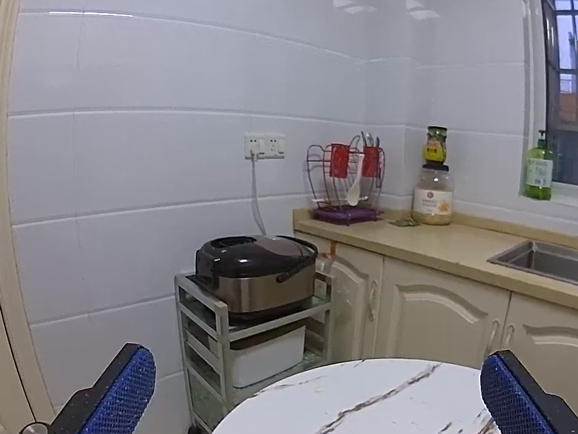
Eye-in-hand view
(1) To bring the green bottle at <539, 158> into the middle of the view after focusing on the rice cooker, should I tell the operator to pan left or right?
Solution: right
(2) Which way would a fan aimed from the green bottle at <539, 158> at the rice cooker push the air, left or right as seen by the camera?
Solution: left
